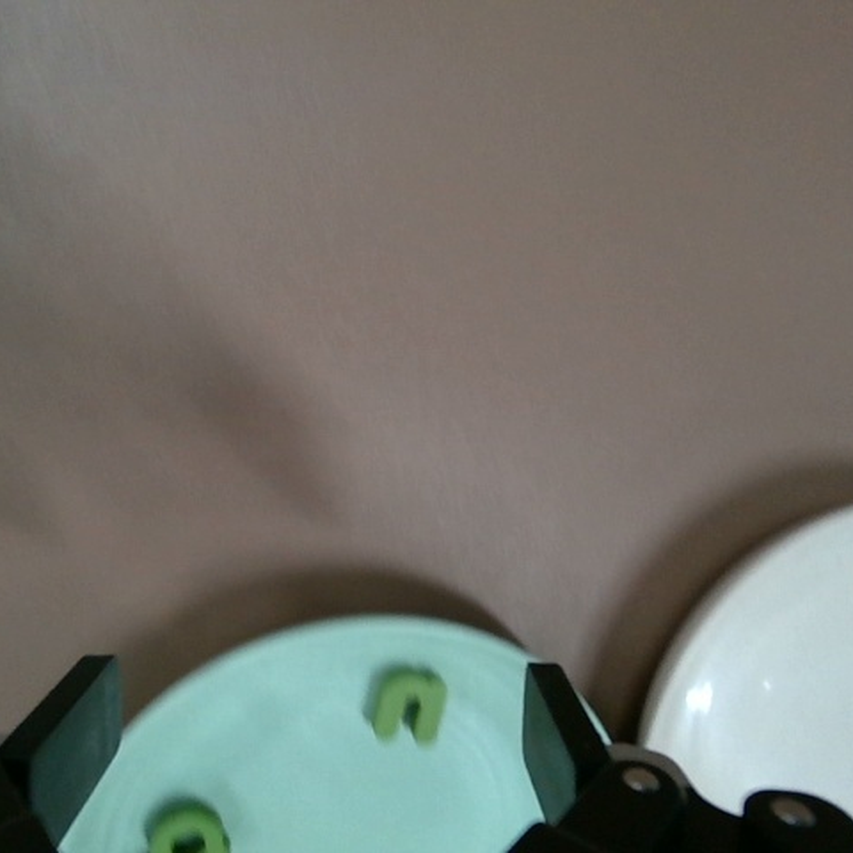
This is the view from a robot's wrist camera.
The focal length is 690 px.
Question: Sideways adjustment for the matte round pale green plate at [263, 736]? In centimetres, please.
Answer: left: 2.6

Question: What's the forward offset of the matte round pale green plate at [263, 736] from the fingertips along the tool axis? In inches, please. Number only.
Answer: 2.8

